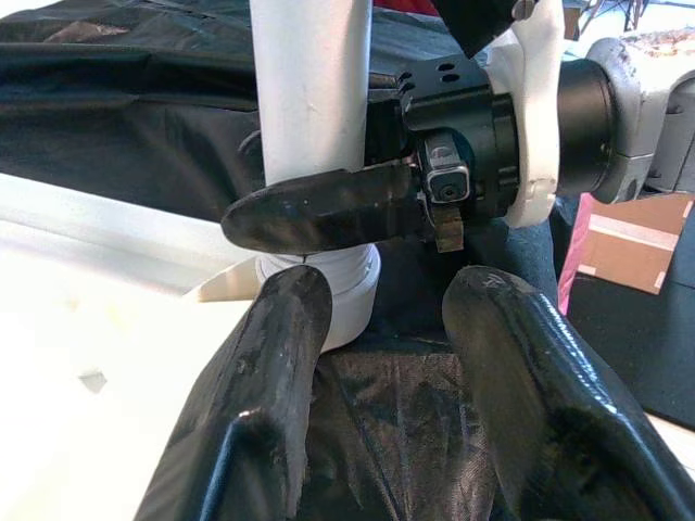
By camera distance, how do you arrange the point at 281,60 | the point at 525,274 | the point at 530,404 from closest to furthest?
the point at 530,404, the point at 281,60, the point at 525,274

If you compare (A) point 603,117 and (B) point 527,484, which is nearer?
(B) point 527,484

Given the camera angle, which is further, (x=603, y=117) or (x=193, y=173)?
(x=193, y=173)

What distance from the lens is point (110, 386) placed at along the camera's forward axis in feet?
0.533

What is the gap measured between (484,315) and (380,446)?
0.374ft

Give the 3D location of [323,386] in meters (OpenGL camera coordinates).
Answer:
(-0.012, -0.055, -0.190)

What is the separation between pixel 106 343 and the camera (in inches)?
7.29

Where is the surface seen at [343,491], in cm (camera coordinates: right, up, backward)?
(-0.3, -8.5, -16.1)

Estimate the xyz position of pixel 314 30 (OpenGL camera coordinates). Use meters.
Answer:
(-0.010, 0.062, -0.119)

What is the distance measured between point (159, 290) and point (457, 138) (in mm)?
150

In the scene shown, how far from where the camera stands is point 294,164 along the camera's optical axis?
0.142 metres

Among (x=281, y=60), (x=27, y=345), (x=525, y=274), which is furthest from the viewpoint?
(x=525, y=274)

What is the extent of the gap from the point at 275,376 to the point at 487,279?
0.147 ft

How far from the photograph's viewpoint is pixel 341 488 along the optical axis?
16.2 centimetres

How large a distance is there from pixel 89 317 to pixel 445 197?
0.542 feet

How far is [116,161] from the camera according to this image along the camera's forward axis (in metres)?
0.298

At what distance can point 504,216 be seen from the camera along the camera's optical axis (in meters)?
0.152

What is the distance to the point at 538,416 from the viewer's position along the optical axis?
0.061m

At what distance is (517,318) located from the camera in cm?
7.0

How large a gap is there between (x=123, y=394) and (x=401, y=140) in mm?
135

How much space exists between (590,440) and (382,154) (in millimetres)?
116

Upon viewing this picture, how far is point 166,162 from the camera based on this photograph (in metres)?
0.299

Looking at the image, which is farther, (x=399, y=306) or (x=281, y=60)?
(x=399, y=306)
